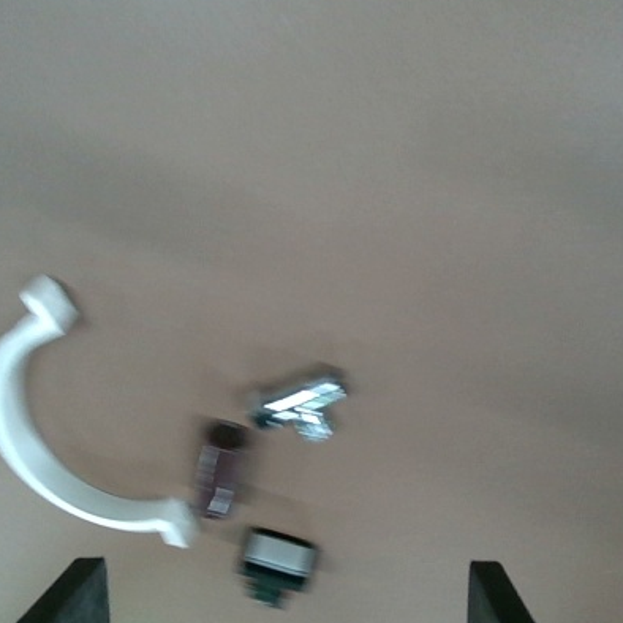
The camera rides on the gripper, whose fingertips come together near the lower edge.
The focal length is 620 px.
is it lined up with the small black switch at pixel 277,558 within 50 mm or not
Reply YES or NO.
NO
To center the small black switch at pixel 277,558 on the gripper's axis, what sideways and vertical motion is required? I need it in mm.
The gripper should go 24 mm to the left and 96 mm down.
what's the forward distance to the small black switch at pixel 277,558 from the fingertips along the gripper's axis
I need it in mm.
About 252 mm, forward only.
